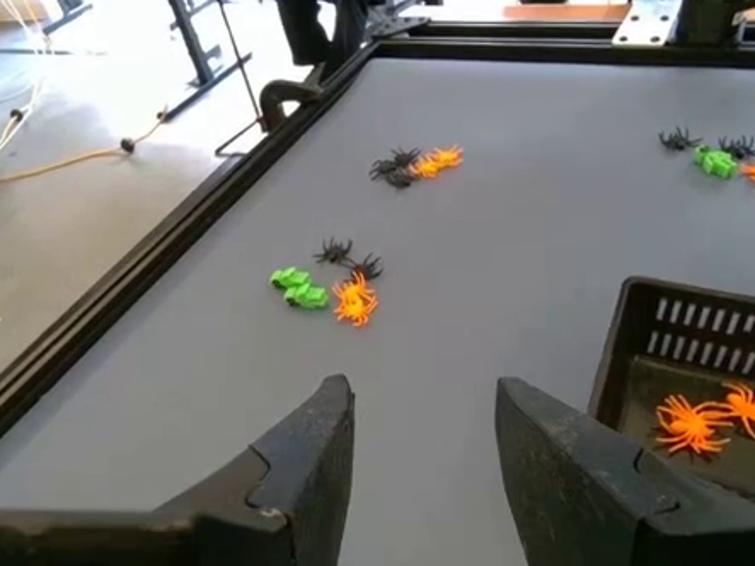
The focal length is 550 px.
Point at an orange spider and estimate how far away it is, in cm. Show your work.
Pixel: (692, 423)
Endpoints: (662, 425), (730, 425)
Size in pixels = 730 - 662 = 68 px
Physical size: about 3.4 cm
Distance = focal length * physical size / size in pixels = 550 * 3.4 / 68 = 27.5 cm
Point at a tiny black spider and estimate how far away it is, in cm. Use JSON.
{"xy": [367, 266], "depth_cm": 43.1}
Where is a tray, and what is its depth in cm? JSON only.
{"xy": [697, 338], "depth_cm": 30.2}
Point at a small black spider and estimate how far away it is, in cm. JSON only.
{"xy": [679, 142], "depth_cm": 46.8}
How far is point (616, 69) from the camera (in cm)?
57.7
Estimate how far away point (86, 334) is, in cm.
43.1
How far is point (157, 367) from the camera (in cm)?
39.9
